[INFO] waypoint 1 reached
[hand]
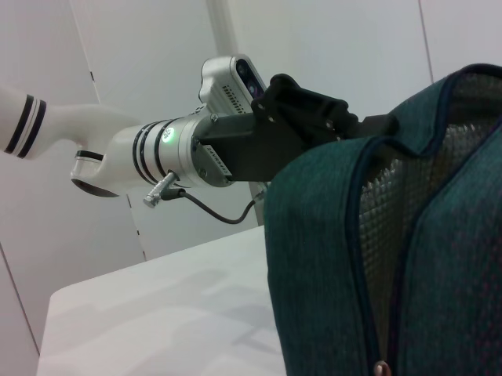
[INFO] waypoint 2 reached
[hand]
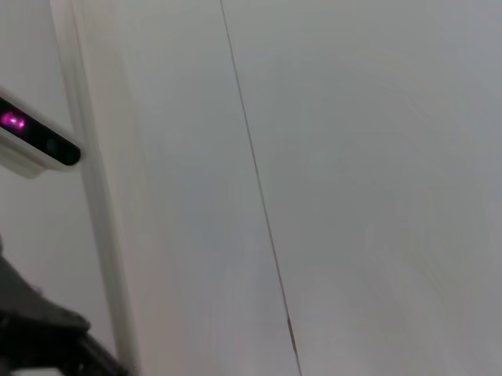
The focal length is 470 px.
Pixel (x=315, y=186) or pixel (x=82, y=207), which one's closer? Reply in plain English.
Pixel (x=315, y=186) is the nearer one.
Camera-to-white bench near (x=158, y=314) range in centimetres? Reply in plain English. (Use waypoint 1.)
The camera is 54.0 cm from the white bench near (x=158, y=314).
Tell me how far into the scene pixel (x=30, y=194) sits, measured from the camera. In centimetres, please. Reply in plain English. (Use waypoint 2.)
The depth is 133.7 cm.
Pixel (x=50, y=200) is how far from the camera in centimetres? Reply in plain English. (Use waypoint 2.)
135.8 cm from the camera.
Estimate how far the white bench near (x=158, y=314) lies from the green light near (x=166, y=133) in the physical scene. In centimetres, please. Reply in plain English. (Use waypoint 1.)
Looks like 26.3 cm.
